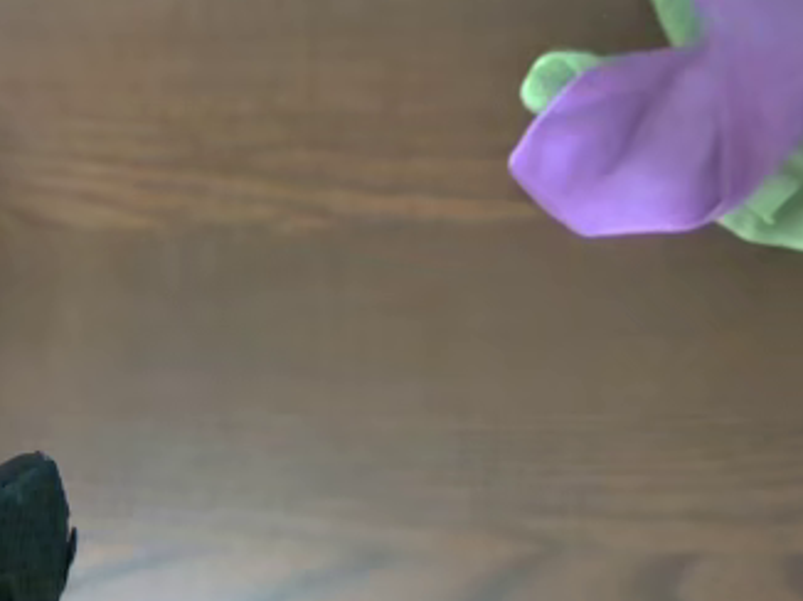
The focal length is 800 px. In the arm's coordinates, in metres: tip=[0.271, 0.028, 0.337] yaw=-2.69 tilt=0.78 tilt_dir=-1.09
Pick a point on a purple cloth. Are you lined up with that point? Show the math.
Purple cloth: pixel (649, 151)
Spot straight below the gripper: (460, 510)
Gap right in the image ≈ 0.103 m
Gap up in the image ≈ 0.185 m
Image right, in the arm's axes = (cos(yaw), sin(yaw)) = (cos(-2.69), sin(-2.69)) = (-0.900, -0.436)
Image up, in the arm's axes = (-sin(yaw), cos(yaw)) = (0.436, -0.900)
Move = gap right × image right + gap up × image up = 0.103 × (-0.900, -0.436) + 0.185 × (0.436, -0.900) = (-0.012, -0.211) m
Goal = tip + move = (0.271, 0.028) + (-0.012, -0.211) = (0.259, -0.183) m
Distance to move = √((-0.012)² + (-0.211)²) = 0.211 m
Lined up (within 0.02 m)? 0.211 ≥ 0.02, so no
